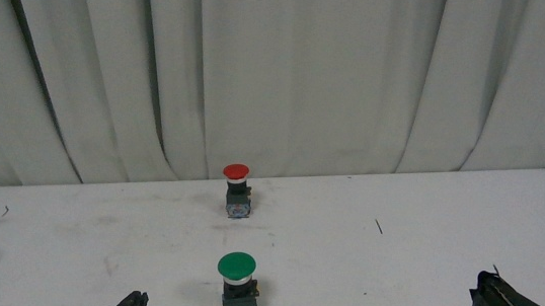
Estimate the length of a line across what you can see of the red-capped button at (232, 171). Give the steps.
Actual size ≈ 3.5 cm
Endpoints: (224, 173), (248, 169)
Size in the image = √((248 − 224)² + (173 − 169)²) = 24 px
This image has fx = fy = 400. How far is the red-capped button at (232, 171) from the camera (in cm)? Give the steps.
Depth = focal length × actual size ÷ size in the image = 400 × 3.5 ÷ 24 = 58.3 cm
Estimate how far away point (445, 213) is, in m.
0.612
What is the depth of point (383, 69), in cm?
60.4
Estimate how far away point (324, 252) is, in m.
0.537
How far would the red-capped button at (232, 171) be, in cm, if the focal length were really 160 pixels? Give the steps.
Depth = focal length × actual size ÷ size in the image = 160 × 3.5 ÷ 24 = 23.3 cm
